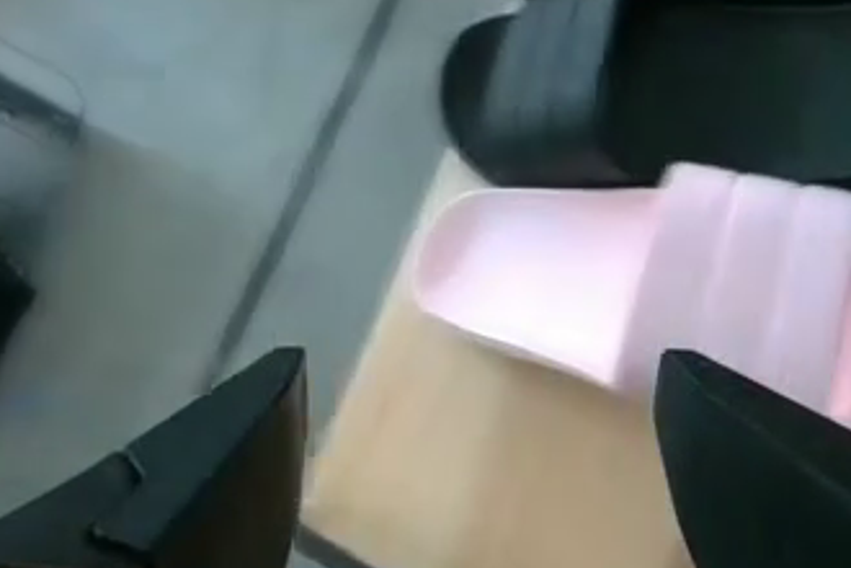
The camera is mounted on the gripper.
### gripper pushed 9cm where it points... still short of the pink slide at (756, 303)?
yes

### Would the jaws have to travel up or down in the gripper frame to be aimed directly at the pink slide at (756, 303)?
It's down.

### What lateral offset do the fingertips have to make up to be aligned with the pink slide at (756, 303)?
Should be 10.8cm right.

